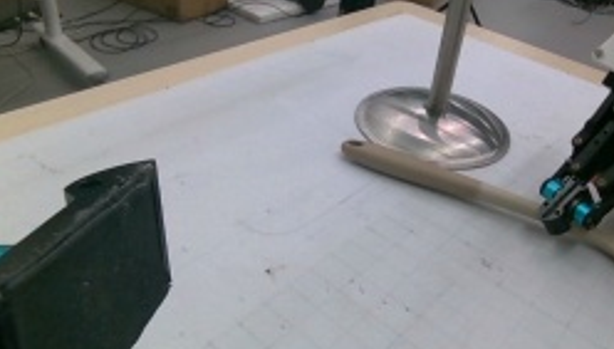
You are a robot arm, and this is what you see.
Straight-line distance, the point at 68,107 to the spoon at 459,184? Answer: 34.3 centimetres
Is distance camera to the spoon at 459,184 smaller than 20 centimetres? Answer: No
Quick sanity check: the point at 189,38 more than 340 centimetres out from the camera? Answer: No
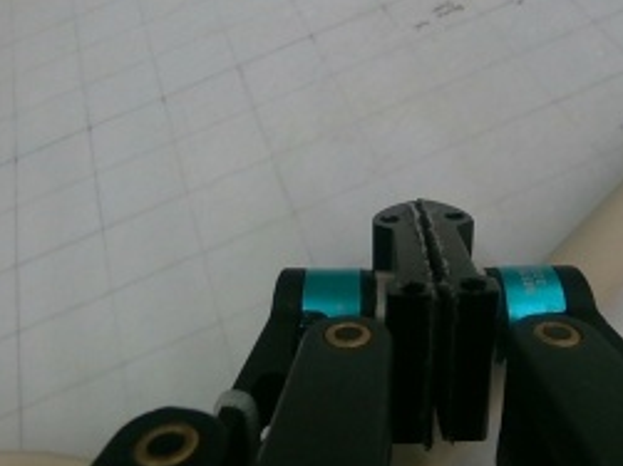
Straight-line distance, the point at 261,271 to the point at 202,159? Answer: 4.0 centimetres
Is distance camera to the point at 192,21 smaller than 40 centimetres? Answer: Yes
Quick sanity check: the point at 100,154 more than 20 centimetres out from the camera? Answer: No
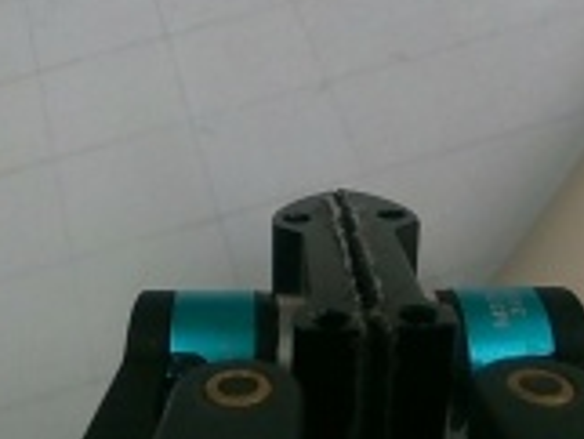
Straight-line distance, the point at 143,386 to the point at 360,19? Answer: 8.7 centimetres
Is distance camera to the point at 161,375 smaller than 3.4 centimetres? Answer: No
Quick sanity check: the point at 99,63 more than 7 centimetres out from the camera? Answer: Yes
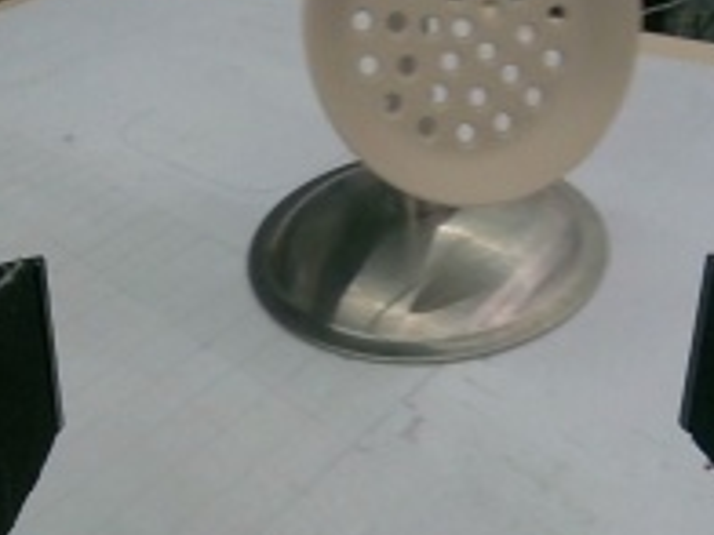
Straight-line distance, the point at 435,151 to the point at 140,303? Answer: 13.7 centimetres
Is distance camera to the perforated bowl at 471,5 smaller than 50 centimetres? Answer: Yes
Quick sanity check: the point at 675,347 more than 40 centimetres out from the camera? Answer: No
